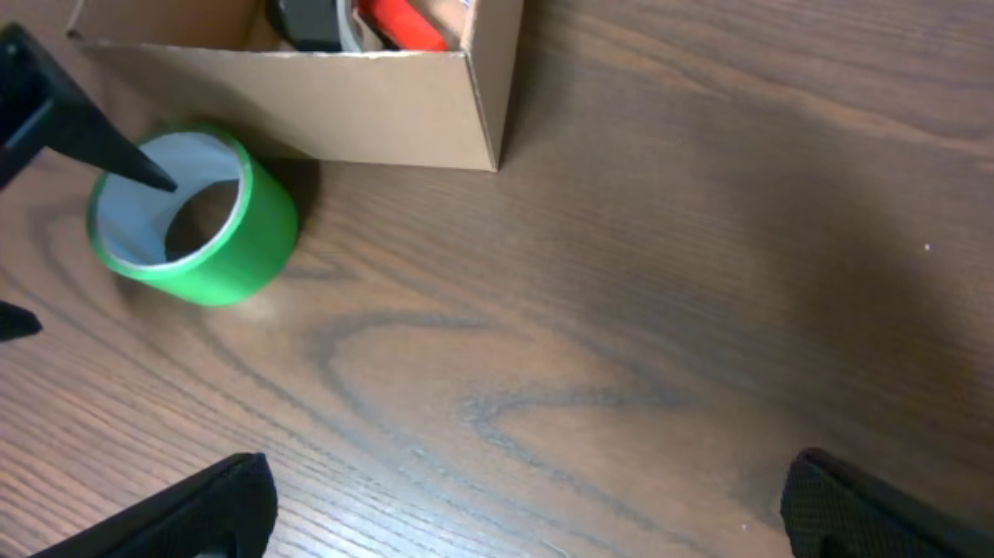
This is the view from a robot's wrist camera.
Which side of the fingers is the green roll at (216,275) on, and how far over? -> Left by 6.3 inches
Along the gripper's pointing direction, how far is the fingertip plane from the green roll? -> 7.1 inches
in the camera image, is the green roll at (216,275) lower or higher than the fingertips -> Higher
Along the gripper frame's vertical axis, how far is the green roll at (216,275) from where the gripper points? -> Down by 1.3 inches
